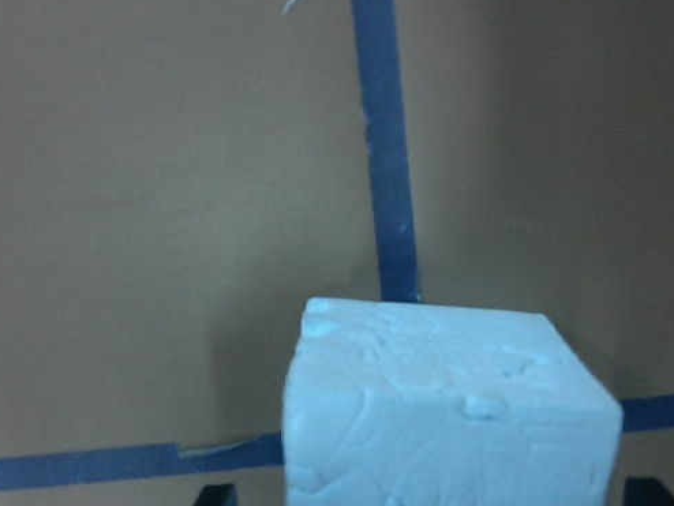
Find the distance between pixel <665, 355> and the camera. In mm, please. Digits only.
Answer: 163
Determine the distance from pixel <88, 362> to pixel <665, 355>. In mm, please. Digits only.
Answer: 154
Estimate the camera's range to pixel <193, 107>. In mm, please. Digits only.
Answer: 158
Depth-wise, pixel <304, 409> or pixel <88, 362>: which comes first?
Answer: pixel <304, 409>
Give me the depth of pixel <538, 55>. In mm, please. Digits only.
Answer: 151
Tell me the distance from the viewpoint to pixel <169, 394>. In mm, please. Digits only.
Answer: 174
